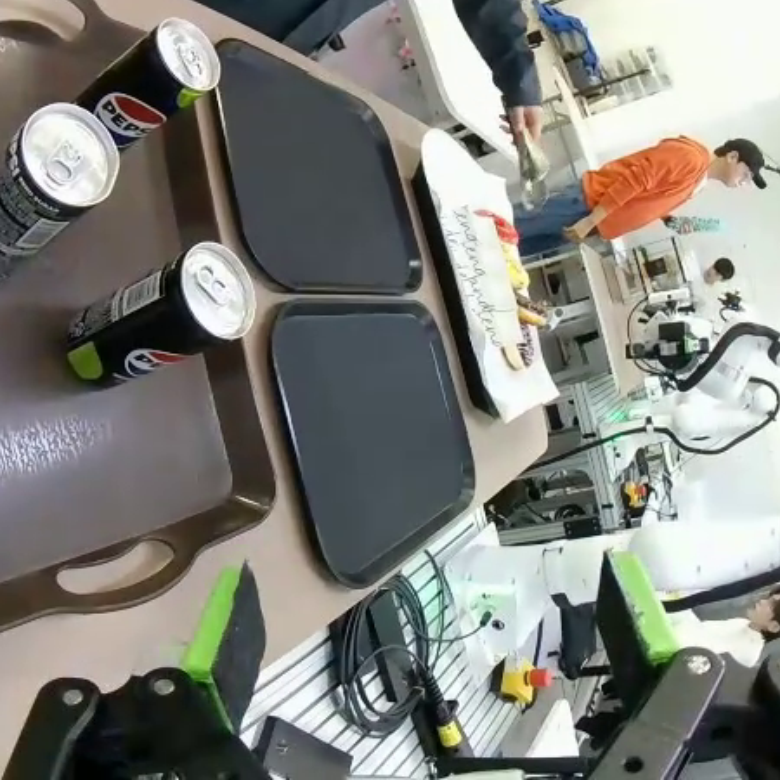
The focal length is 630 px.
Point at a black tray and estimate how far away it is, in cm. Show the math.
Location: (377, 432)
Endpoints: (346, 302), (405, 557)
Size in pixels = √((405 − 346)² + (557 − 302)²) = 262 px
Real size ≈ 26.4 cm
Depth = focal length × real size ÷ size in pixels = 630 × 26.4 ÷ 262 = 63.5 cm
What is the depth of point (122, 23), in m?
0.429
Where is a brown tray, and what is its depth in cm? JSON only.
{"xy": [11, 475], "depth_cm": 29.4}
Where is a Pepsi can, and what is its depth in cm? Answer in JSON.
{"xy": [172, 68], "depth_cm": 30.3}
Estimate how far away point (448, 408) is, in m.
0.780
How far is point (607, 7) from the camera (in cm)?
363.9
